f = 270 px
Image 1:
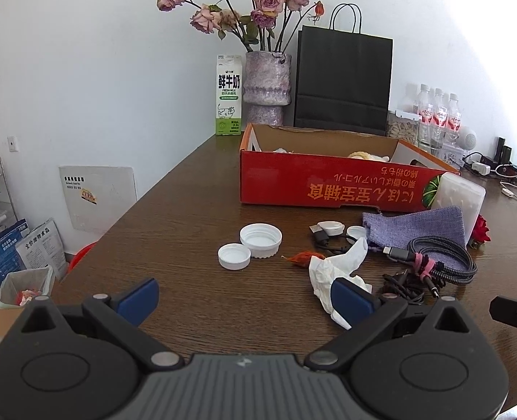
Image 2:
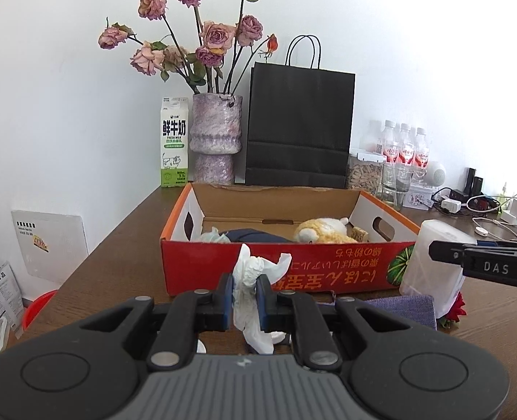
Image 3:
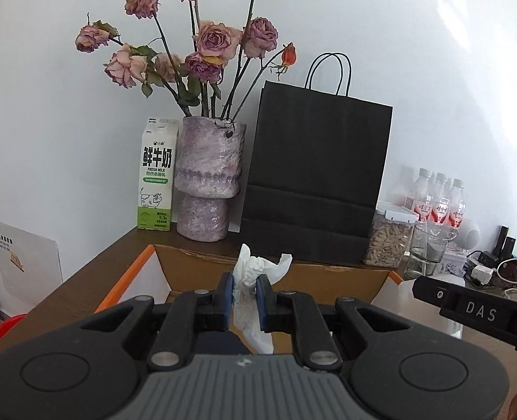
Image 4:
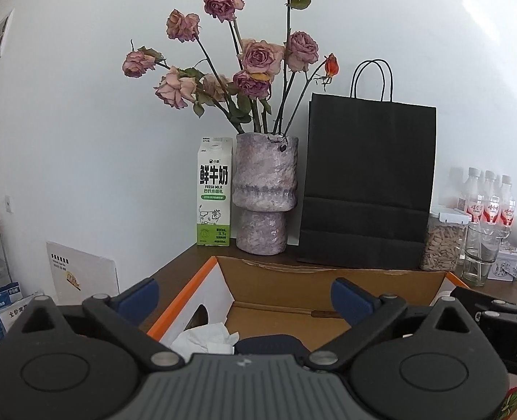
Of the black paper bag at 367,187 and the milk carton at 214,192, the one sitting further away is the milk carton.
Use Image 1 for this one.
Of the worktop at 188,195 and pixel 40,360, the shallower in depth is pixel 40,360.
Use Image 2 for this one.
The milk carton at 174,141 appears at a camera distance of 65.1 cm.
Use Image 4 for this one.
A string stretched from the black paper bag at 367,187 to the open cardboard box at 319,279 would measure 23.5 cm.
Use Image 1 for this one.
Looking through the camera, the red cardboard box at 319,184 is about 33.6 cm away.
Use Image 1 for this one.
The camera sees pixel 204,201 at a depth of 36.8 cm.
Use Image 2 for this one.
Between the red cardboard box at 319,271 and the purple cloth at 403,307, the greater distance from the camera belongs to the red cardboard box.
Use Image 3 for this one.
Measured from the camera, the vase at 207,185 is 49.4 cm away.
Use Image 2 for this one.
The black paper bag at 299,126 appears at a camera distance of 63.8 cm.
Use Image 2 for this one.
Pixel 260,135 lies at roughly 64.1 cm from the camera.
